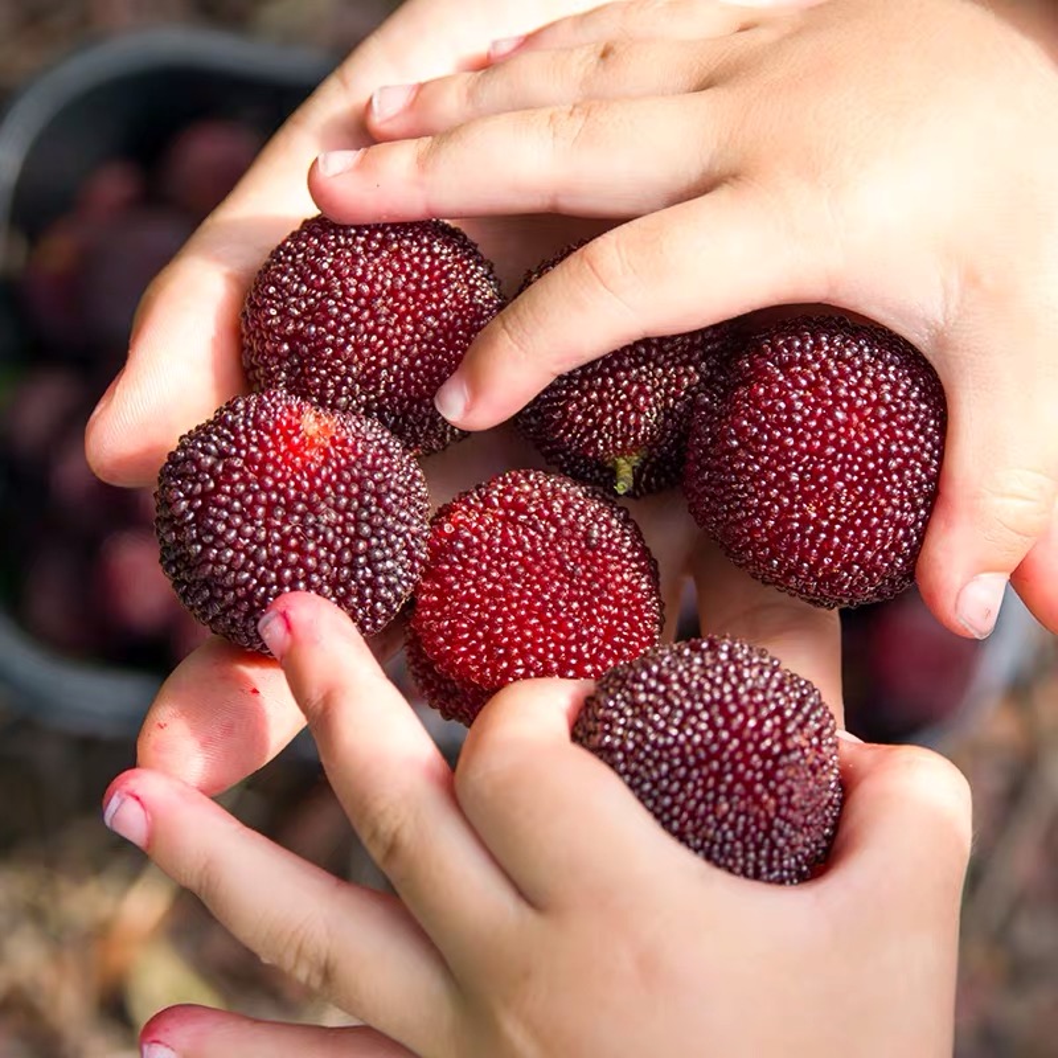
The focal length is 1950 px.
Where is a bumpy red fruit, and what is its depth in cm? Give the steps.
Position in the image: (819, 458)
Opposite edges: (816, 603), (824, 318)
Apparent span = √((824 − 816)² + (603 − 318)²) = 285 px
Real span ≈ 2.9 cm
Depth = focal length × real span / apparent span = 1950 × 2.9 / 285 = 19.8 cm
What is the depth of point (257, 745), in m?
0.203
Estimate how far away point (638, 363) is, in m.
0.205
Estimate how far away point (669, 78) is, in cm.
21.7
